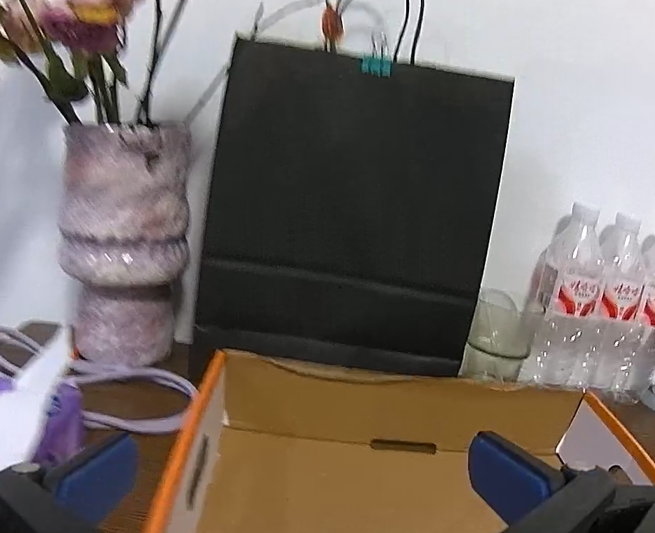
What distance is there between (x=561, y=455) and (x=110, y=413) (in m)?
0.42

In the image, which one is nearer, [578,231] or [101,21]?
[101,21]

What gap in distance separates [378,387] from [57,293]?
424 millimetres

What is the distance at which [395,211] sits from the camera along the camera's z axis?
0.46 metres

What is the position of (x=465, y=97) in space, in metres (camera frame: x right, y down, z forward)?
(0.121, -0.149, 0.429)

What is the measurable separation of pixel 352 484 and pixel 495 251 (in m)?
0.33

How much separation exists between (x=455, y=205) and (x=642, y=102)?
32.2 centimetres

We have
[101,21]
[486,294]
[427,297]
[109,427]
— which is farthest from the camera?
[486,294]

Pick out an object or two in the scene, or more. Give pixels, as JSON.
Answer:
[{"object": "lavender cable", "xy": [148, 425]}]

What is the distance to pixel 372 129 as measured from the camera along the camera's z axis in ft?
1.46

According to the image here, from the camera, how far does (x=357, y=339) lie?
482mm

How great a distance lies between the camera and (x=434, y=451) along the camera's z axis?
43.2 centimetres

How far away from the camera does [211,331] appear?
47.2cm

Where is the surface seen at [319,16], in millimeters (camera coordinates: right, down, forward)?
(-6, -251, 480)

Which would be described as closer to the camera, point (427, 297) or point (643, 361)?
point (427, 297)

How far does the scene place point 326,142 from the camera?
0.45 meters

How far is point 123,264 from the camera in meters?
0.45

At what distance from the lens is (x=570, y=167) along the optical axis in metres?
0.55
